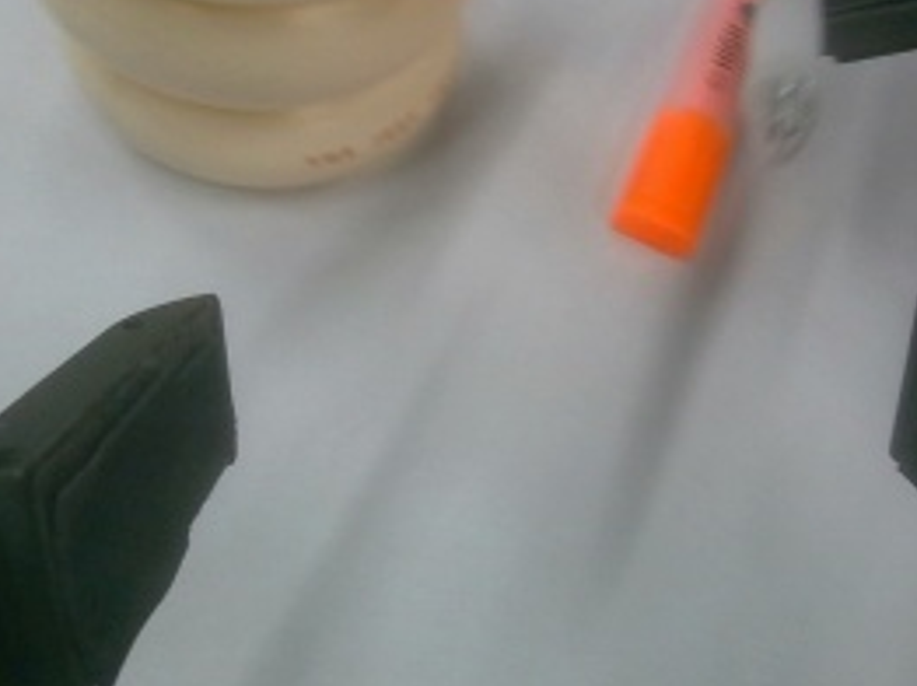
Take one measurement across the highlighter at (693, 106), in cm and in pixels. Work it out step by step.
True span ≈ 2.2 cm
Endpoints: (667, 96), (736, 123)
Apparent span = √((736 - 667)² + (123 - 96)²) = 74 px
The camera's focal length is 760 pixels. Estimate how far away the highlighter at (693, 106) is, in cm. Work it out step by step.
Depth = focal length × true span / apparent span = 760 × 2.2 / 74 = 22.6 cm
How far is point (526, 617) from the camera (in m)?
0.172
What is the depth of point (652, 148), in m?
0.215
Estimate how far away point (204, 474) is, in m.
0.083
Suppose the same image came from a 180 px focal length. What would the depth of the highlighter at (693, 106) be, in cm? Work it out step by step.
Depth = focal length × true span / apparent span = 180 × 2.2 / 74 = 5.4 cm
